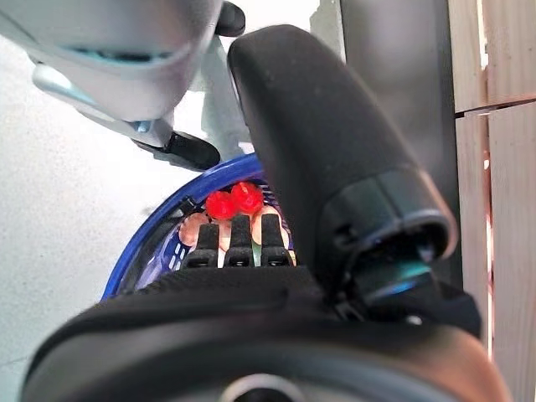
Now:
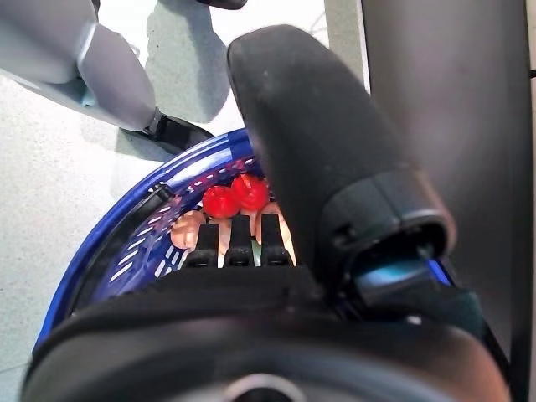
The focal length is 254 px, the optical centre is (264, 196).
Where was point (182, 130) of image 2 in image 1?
[187, 142]
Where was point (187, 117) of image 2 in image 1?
[190, 130]
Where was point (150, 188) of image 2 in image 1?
[181, 199]
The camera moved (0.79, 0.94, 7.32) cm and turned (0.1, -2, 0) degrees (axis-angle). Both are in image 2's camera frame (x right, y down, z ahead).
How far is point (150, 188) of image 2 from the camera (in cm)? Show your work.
Same point in image 1: (181, 199)
Lens distortion: small
Without the rotation = (181, 199) rotated by (-0.1, 2, 0) degrees = (191, 199)
Parallax in x = 191 - 150 = 41 px
Pixels from centre = 191 - 264 = -73 px
Depth = (focal length * move right - pixels from centre * move ahead) / parallax = (254 * 0.79 - (-73) * 7.32) / 41 = (200.66 - (-534.36)) / 41 = 735.02 / 41 = 17.9 cm
